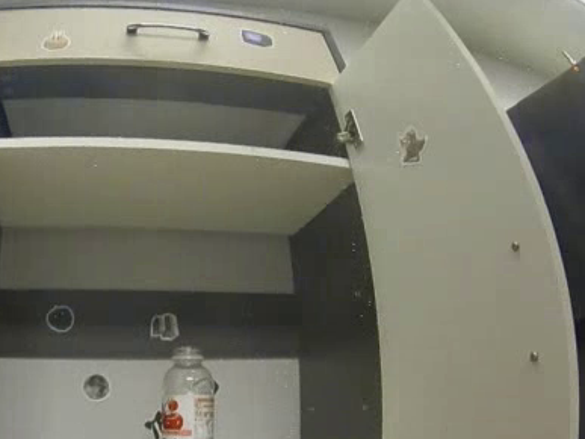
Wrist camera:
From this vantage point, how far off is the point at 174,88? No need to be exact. 66 cm
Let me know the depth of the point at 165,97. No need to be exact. 67 cm
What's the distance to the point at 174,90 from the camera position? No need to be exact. 66 cm
